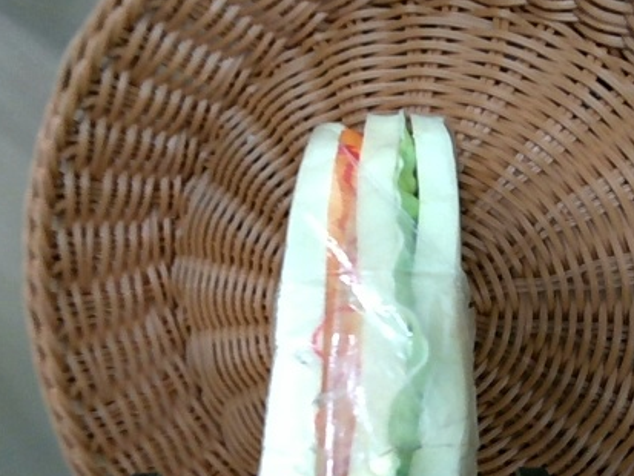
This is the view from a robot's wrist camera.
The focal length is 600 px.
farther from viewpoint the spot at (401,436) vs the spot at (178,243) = the spot at (178,243)
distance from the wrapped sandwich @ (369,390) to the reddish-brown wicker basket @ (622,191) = 4.5 inches
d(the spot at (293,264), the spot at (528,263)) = 3.5 inches
